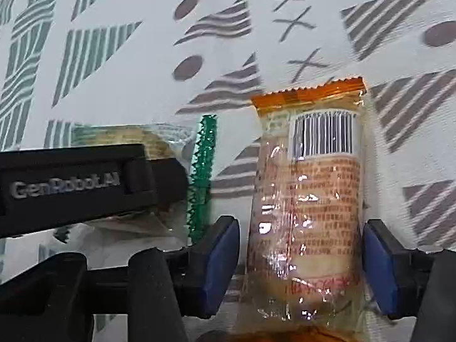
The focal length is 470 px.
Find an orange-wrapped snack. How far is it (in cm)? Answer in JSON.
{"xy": [302, 275], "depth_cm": 12.8}
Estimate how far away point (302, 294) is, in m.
0.126
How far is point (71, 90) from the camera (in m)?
0.274
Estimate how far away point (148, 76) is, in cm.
24.9
